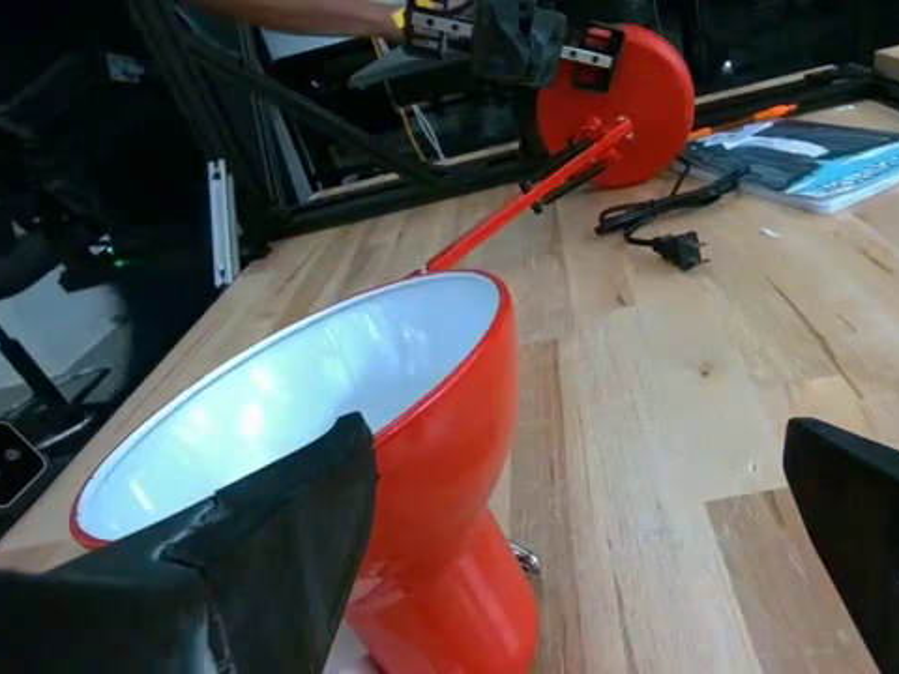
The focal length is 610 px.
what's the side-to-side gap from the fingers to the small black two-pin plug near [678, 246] 0.096 meters to the right.
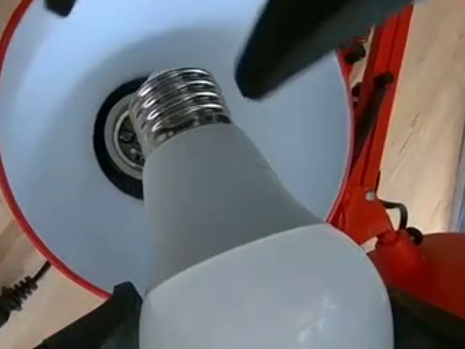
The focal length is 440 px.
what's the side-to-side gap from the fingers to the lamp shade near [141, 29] 0.041 meters to the left.
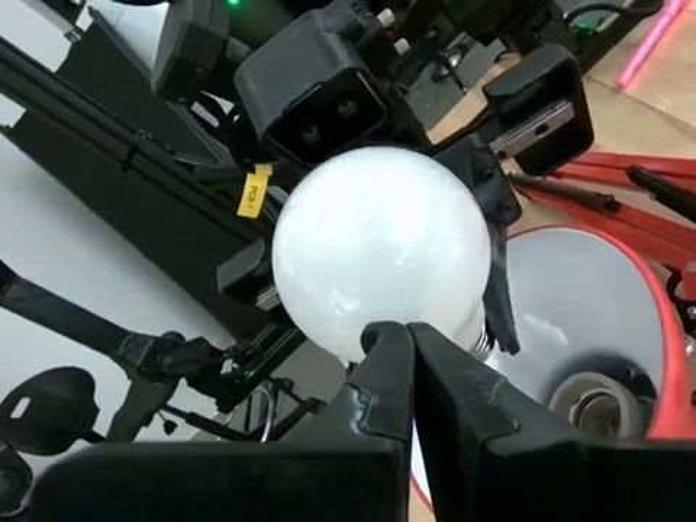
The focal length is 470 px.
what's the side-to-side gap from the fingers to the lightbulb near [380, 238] 0.007 meters to the left.
